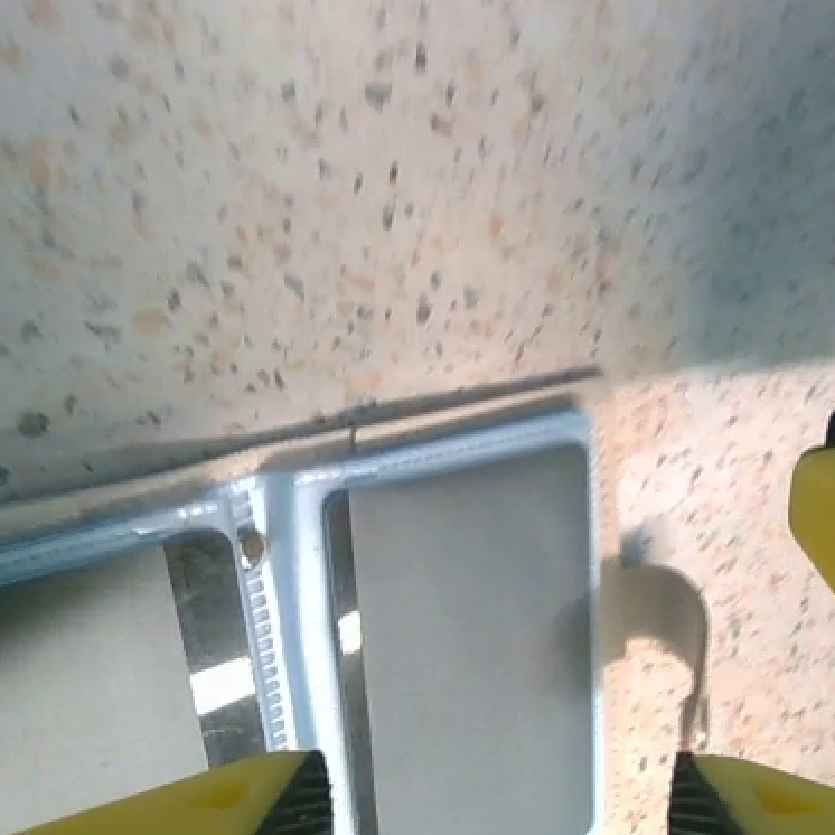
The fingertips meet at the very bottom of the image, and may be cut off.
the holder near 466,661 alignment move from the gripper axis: left by 0.6cm and down by 3.0cm
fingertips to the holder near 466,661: 6.7cm
